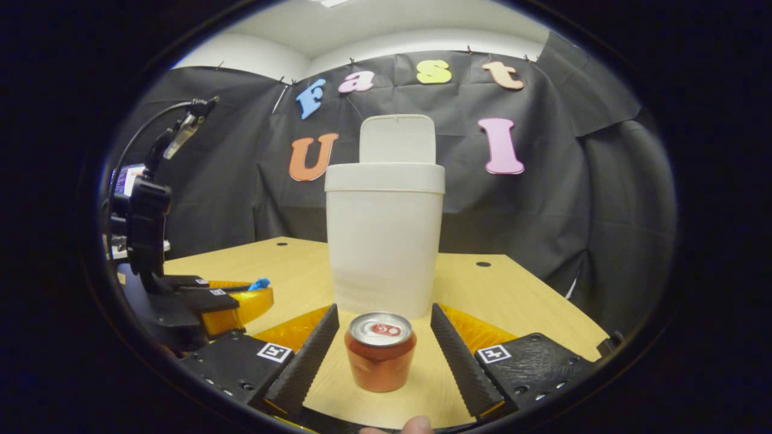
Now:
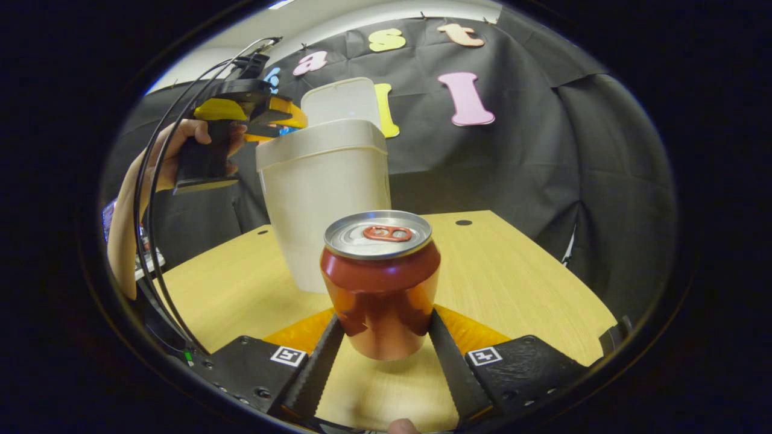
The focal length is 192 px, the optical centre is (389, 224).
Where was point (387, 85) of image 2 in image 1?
[430, 123]
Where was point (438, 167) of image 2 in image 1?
[466, 210]
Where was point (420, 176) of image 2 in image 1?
[448, 216]
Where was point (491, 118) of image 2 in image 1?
[520, 168]
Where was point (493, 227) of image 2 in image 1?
[508, 269]
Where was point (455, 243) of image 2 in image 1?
[476, 283]
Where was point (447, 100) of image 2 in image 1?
[484, 146]
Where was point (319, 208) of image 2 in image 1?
[381, 241]
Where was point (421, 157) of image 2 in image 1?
[452, 198]
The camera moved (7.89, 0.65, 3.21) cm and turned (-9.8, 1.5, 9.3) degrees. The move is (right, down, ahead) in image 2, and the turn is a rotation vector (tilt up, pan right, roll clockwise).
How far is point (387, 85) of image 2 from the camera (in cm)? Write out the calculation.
In image 1: (430, 123)
Lens distortion: too large to triangulate
Estimated depth ≈ 59.0 cm
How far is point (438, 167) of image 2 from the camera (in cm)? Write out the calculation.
In image 1: (466, 210)
Lens distortion: too large to triangulate
Estimated depth ≈ 65.0 cm
